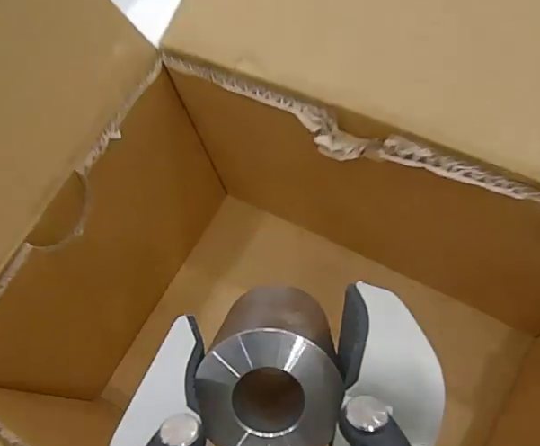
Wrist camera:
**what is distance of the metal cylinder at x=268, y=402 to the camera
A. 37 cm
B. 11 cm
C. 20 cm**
B.

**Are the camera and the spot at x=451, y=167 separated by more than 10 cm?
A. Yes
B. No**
A.

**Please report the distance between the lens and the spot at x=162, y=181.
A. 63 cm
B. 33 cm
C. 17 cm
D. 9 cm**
B.

